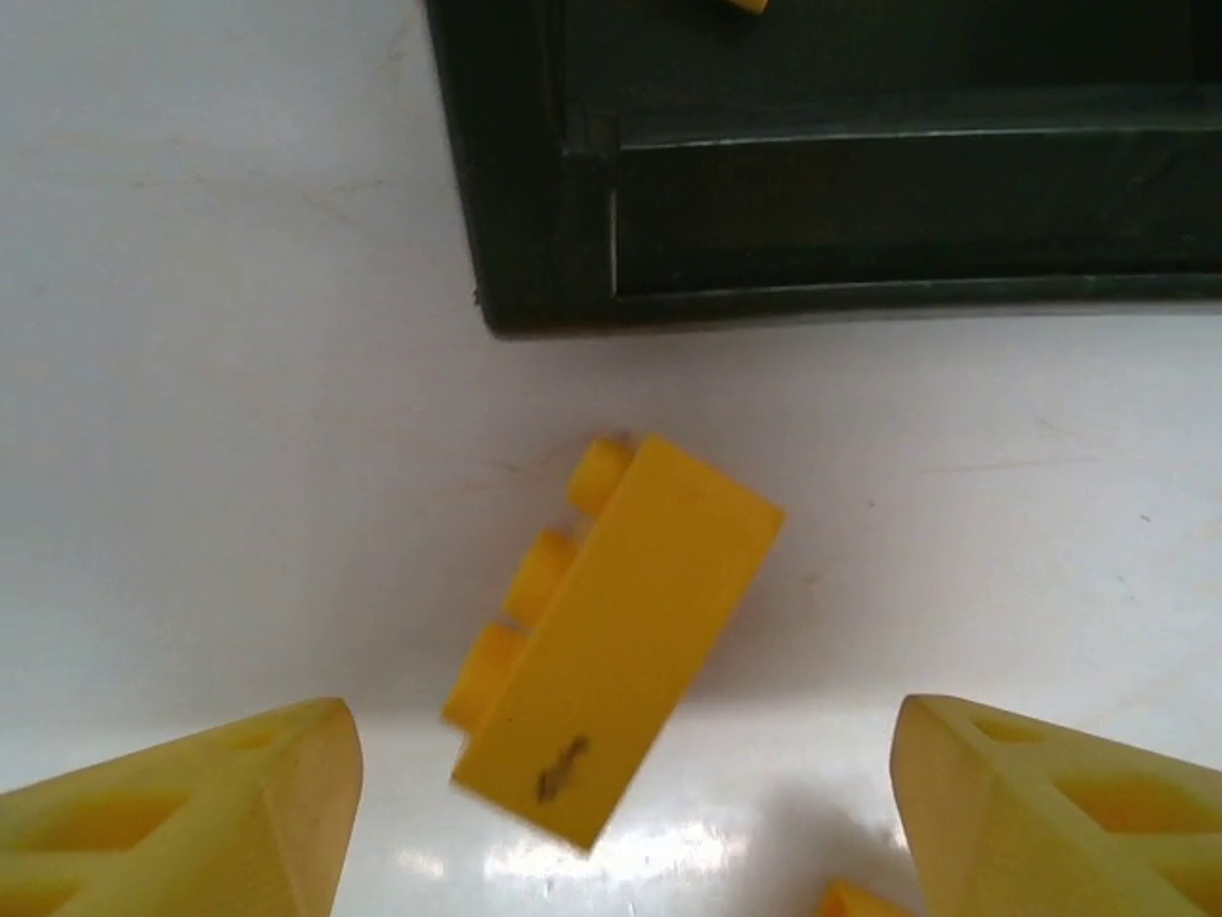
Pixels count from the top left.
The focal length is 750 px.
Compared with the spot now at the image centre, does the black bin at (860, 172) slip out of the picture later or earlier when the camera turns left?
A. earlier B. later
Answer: A
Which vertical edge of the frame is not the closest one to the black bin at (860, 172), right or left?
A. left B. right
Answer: A
